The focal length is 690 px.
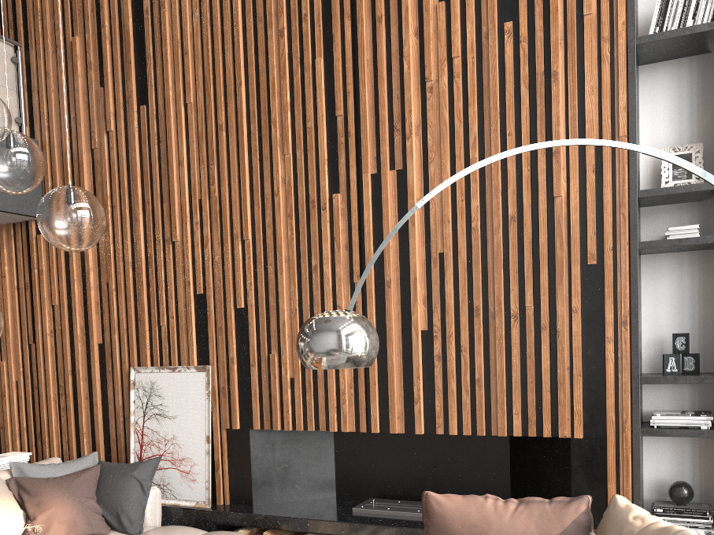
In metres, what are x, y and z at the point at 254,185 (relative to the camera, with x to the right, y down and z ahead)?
(-0.68, -0.54, 4.75)

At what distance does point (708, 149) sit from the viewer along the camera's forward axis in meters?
4.09

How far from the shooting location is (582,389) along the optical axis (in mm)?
3773

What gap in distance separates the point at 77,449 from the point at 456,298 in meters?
3.30

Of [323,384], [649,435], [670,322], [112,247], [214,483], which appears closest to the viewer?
[649,435]

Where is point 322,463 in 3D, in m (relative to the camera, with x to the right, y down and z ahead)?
(-0.25, 1.41, 4.82)

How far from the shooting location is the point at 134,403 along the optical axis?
16.4 ft

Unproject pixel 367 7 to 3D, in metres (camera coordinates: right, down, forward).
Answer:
(0.06, -1.56, 4.51)

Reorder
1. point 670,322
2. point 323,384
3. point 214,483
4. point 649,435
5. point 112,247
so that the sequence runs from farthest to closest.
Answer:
point 112,247 → point 214,483 → point 323,384 → point 670,322 → point 649,435

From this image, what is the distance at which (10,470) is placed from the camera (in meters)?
4.52

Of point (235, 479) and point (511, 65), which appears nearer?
point (511, 65)

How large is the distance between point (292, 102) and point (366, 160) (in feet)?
2.25

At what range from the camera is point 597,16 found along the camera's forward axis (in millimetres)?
3937

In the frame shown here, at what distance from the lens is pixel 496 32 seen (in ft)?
13.5

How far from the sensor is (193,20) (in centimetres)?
504

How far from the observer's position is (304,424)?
448cm

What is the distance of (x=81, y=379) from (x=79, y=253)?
0.97 meters

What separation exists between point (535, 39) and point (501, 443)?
2.39m

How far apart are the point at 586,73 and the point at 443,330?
1.58 metres

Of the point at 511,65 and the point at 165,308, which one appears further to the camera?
the point at 165,308

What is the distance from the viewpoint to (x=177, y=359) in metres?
4.94

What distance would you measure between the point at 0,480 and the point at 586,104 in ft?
13.7

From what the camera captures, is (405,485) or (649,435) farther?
(405,485)
